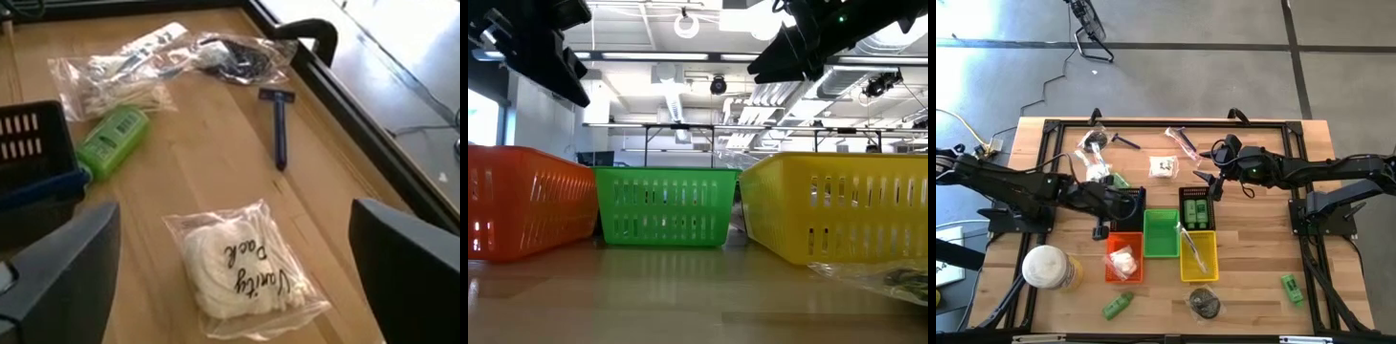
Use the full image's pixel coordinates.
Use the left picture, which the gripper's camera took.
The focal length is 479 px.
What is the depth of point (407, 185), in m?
0.430
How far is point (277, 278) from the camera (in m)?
0.334
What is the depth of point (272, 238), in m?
0.363
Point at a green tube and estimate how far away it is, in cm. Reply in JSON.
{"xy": [111, 142], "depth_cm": 41.1}
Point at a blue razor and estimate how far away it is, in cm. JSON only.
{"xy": [278, 123], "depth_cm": 47.4}
